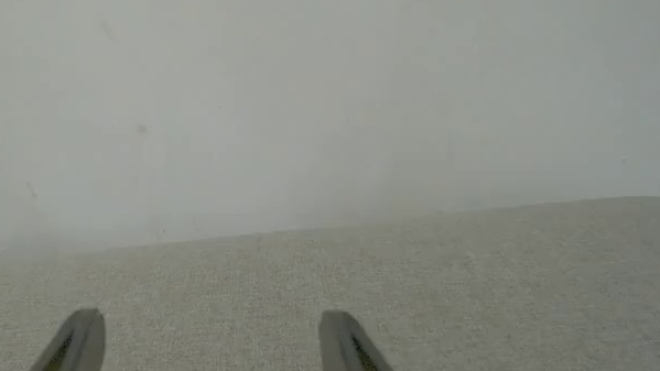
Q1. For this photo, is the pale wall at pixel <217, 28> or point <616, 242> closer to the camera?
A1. Should be point <616, 242>.

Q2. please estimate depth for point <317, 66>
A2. 48.3 centimetres, roughly.

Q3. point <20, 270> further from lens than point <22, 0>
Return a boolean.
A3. False

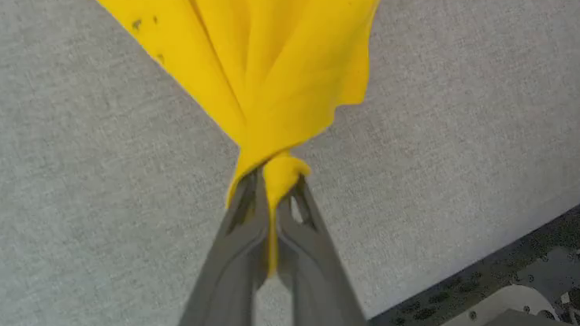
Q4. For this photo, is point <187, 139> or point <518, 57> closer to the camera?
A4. Should be point <187, 139>.

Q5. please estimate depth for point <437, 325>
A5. 40.8 centimetres, roughly.

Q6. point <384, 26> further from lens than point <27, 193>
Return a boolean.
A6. True

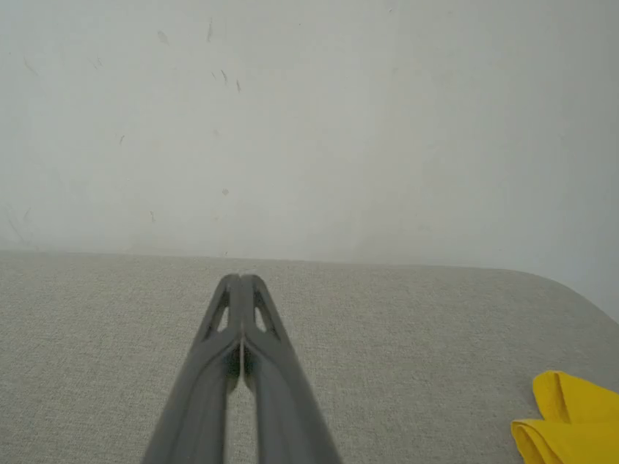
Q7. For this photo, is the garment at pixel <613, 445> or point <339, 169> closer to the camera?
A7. Should be the garment at pixel <613, 445>.

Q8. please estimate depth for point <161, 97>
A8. 49.6 centimetres, roughly.

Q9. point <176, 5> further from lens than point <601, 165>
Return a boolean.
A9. False

